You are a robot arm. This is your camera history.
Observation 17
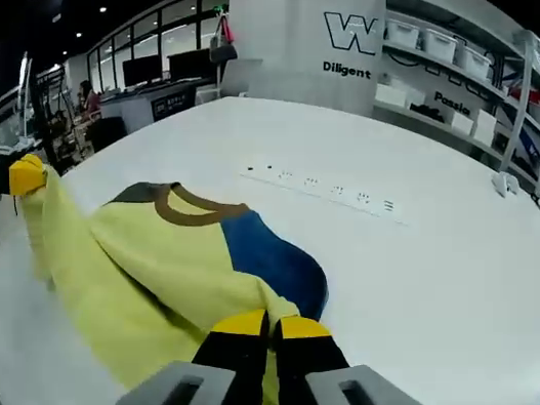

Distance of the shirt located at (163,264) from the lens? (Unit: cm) about 15.3 cm
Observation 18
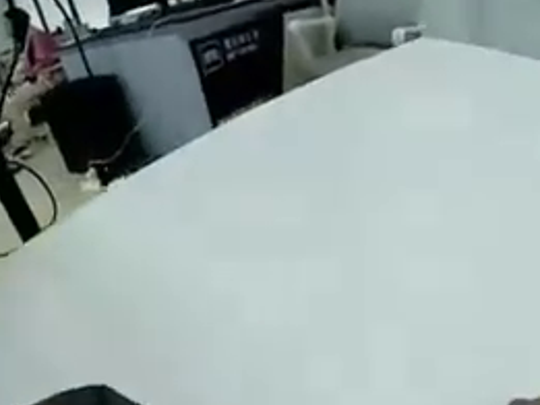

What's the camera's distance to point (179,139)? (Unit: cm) about 210.4 cm
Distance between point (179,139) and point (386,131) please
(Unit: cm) about 179.3 cm
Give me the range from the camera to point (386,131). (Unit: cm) about 41.2 cm
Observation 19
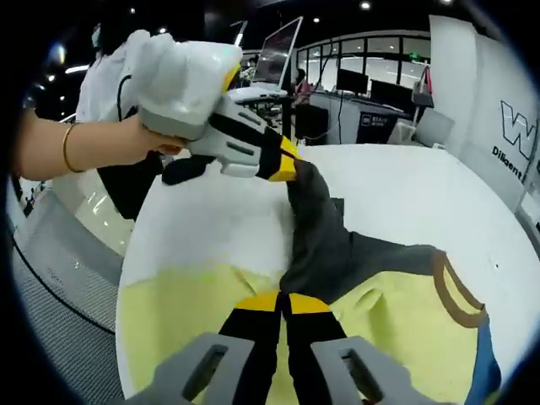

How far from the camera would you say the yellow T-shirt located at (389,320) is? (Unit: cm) about 12.1 cm
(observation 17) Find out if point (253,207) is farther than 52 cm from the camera nope
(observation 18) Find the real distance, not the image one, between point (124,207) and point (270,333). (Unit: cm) about 19.2 cm
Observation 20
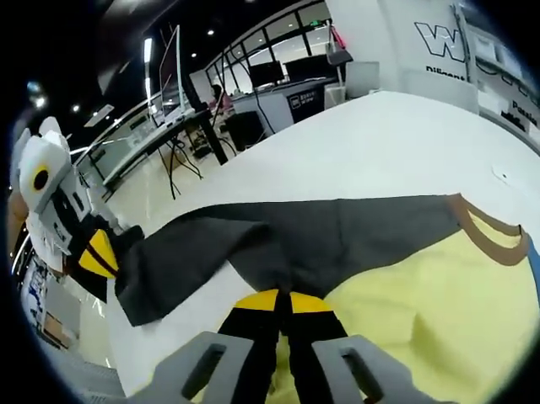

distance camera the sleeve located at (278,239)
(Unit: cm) about 15.6 cm
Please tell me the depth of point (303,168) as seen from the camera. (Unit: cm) about 24.7 cm
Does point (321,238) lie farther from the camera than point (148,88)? nope
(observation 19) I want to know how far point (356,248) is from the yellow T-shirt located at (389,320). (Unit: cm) about 9.1 cm
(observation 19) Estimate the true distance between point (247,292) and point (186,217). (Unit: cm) about 15.0 cm
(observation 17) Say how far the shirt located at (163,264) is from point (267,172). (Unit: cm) about 23.5 cm
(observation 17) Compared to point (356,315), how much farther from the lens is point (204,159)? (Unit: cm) about 22.6 cm
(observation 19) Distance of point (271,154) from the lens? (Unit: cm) about 16.9 cm
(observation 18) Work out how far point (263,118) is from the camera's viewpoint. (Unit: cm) about 48.0 cm
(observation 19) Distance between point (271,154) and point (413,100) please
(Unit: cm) about 247.6 cm
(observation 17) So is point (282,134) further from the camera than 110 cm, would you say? nope
